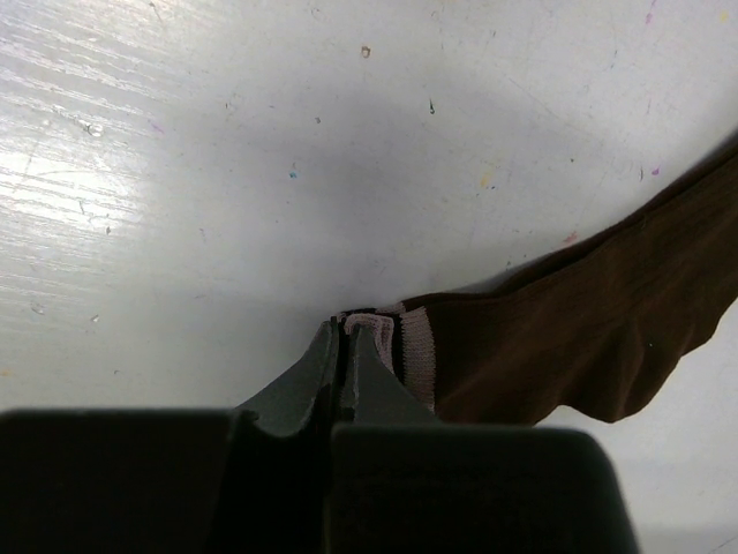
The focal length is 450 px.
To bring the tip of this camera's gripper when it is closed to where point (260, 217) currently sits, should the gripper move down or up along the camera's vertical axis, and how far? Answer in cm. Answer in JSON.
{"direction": "up", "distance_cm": 3.7}

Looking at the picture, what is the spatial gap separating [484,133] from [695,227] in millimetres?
107

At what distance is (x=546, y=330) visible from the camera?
0.18m

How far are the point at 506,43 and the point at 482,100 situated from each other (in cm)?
1.8

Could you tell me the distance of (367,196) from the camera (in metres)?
0.14

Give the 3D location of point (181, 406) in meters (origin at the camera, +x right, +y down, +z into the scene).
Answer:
(-0.064, 0.044, 0.155)

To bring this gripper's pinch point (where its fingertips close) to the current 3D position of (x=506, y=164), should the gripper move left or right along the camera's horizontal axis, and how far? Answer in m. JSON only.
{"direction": "right", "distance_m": 0.053}

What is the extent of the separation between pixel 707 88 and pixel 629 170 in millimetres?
39

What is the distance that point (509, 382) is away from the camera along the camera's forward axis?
19.0 cm

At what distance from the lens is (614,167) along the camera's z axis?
0.17 m

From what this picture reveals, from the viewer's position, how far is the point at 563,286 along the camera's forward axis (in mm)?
176

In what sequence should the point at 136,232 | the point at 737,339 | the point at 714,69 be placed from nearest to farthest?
the point at 136,232
the point at 714,69
the point at 737,339

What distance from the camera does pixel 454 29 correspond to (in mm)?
131

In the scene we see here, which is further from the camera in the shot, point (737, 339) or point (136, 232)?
point (737, 339)

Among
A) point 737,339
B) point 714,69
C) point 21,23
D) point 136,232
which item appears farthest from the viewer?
point 737,339

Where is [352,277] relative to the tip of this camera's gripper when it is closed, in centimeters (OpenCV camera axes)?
(0.1, -1.8, 0.4)

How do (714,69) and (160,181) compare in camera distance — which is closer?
(160,181)

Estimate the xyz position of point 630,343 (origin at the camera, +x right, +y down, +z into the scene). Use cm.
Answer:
(11.5, 2.8, 19.6)

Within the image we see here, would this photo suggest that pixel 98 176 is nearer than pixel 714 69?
Yes

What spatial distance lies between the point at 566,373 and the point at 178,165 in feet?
0.56

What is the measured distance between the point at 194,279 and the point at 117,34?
6.7 centimetres

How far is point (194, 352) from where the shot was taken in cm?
14.8

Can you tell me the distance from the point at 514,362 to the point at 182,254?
0.438ft

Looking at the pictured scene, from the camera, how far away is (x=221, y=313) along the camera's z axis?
0.14m

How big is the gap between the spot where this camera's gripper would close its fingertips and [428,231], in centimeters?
4.4

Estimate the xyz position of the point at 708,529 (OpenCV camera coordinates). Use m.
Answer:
(0.238, 0.174, 0.312)

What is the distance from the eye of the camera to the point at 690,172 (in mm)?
178
